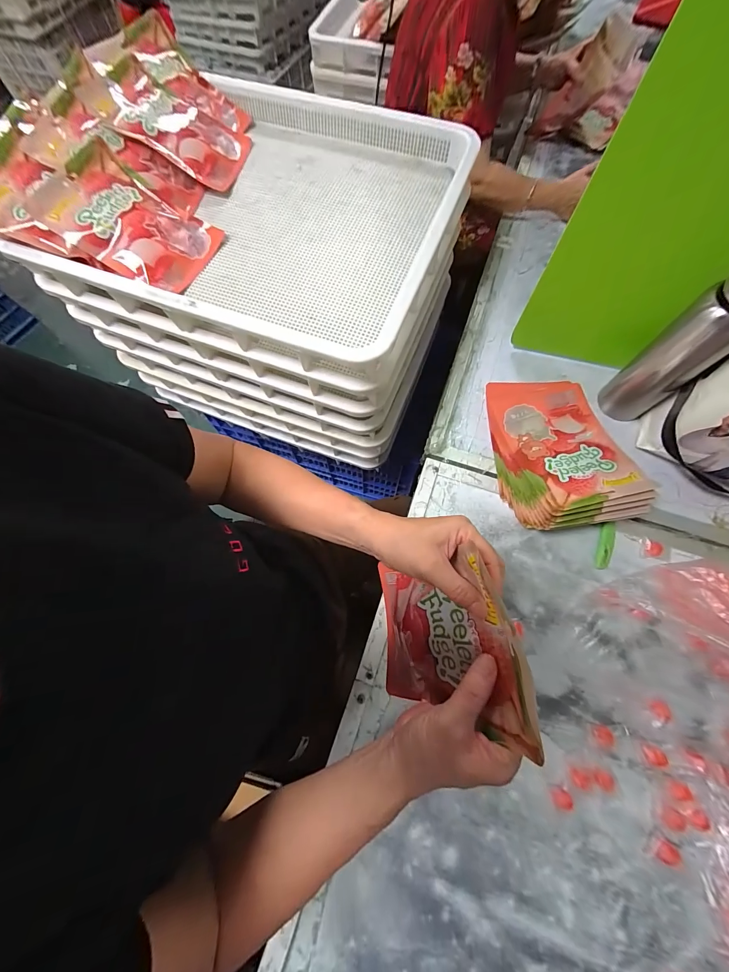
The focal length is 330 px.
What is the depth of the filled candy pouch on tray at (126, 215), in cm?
48.3
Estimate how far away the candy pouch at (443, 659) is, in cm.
32.5
